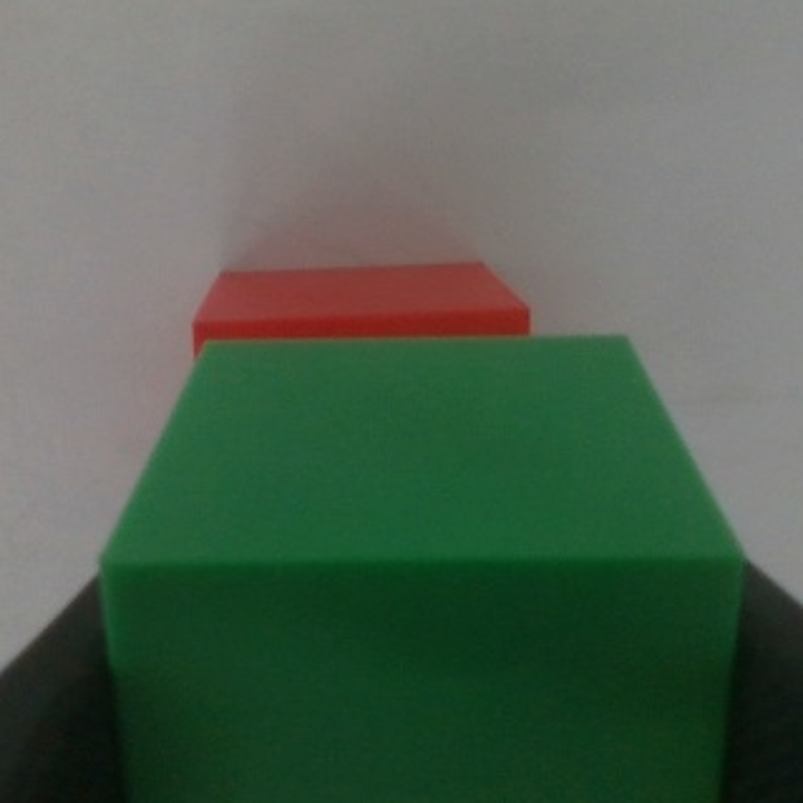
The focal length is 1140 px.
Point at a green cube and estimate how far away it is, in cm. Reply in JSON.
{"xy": [424, 562], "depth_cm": 9.5}
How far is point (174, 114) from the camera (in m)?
0.197
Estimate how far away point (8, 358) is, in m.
0.206
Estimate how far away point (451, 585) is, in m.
0.095
